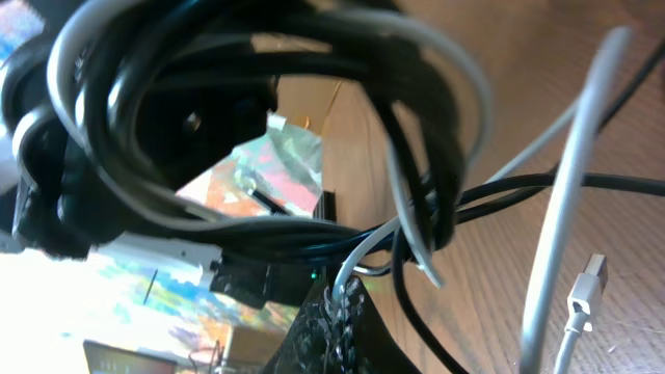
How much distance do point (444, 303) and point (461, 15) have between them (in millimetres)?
299

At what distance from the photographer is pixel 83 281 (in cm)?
143.7

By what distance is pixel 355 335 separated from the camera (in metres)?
0.06

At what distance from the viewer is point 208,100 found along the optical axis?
142 mm

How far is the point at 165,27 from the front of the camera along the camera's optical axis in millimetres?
66

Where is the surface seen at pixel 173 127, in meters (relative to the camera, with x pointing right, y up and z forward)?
(-0.061, 0.023, 0.132)

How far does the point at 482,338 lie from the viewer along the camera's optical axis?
0.21m

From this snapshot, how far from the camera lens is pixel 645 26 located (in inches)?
6.74

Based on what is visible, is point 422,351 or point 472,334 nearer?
point 472,334

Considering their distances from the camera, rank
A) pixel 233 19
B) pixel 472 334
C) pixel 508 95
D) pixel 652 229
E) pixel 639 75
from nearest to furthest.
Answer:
pixel 233 19, pixel 652 229, pixel 639 75, pixel 472 334, pixel 508 95

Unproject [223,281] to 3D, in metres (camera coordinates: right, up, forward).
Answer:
(-0.132, -0.119, 0.420)

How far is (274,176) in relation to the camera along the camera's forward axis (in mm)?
1075

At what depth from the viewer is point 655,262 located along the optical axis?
0.456 ft

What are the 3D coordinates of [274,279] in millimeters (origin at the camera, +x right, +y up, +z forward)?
(-75, -130, 465)

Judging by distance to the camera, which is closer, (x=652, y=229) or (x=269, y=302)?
(x=652, y=229)

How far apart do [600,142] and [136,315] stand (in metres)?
1.87

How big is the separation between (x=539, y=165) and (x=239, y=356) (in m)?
1.68

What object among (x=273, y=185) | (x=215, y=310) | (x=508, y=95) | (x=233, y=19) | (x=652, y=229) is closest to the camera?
(x=233, y=19)

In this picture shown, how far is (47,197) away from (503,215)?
0.24m

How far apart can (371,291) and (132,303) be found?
5.111ft

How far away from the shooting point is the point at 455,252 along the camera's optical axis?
10.29 inches

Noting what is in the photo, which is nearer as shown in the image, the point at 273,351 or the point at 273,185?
the point at 273,185
